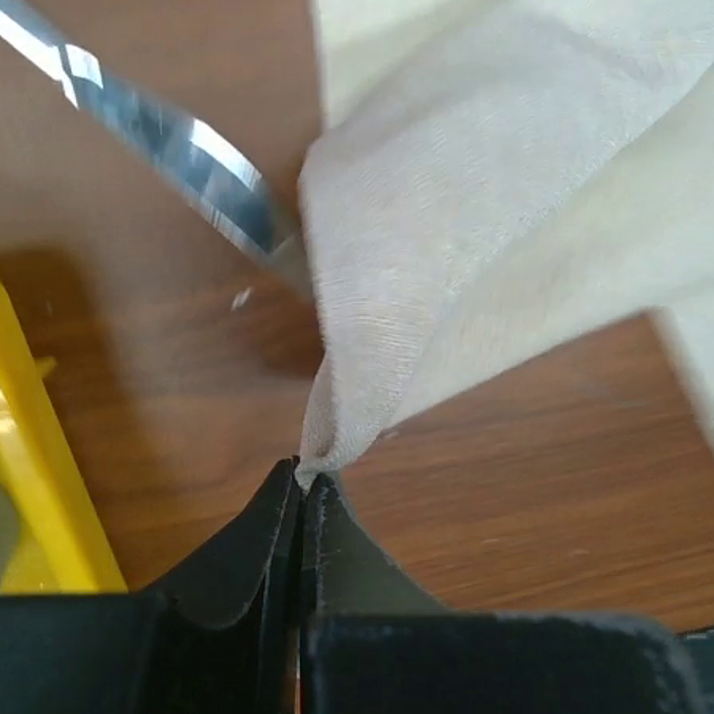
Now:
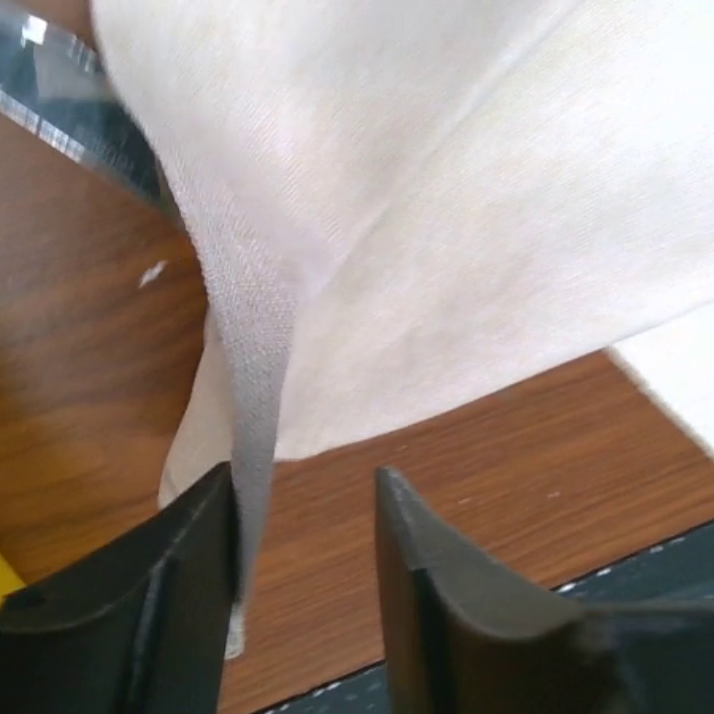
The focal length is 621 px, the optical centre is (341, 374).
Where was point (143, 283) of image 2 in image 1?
[235, 304]
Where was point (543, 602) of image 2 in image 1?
on the gripper
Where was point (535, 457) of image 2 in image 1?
[561, 509]
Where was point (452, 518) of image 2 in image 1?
[480, 556]
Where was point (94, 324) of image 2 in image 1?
[194, 333]
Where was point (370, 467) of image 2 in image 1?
[404, 491]
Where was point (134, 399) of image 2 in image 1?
[215, 397]
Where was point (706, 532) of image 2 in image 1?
out of view
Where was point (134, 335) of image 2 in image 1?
[221, 345]
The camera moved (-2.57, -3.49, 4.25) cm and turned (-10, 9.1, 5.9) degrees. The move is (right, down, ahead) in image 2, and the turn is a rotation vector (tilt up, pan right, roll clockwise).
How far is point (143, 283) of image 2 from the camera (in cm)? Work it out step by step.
Match in image 1: (235, 304)
Lens distortion: small
Without the rotation = (235, 304) rotated by (10, -9.1, -5.9) degrees = (111, 203)
Shift in y = 203 - 283 = -80 px
Pixels from centre = 203 - 374 = -171 px
Depth = (focal length * move down - pixels from centre * move ahead) / shift = (621 * (-3.49) - (-171) * 4.25) / (-80) = (-2167.29 - (-726.75)) / (-80) = -1440.54 / (-80) = 18.0 cm
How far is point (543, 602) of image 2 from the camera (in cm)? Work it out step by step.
Match in image 1: it moves with the camera, so can't triangulate
Depth by eye: about 7.2 cm
